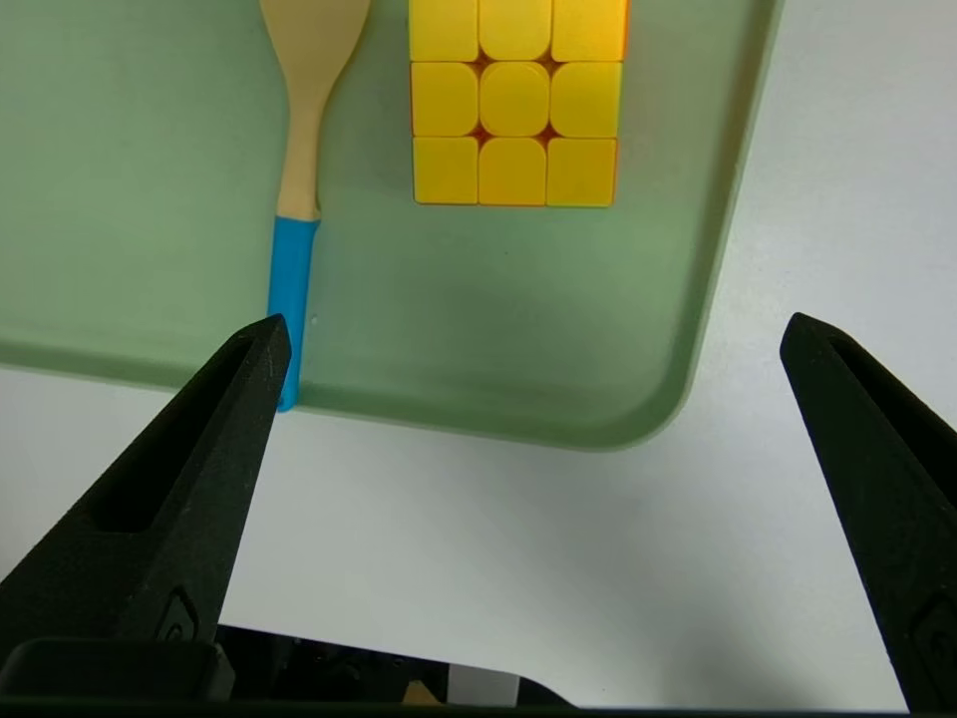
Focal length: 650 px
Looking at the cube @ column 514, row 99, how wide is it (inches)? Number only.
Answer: 0.7
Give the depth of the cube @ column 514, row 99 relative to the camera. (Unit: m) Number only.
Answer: 0.169
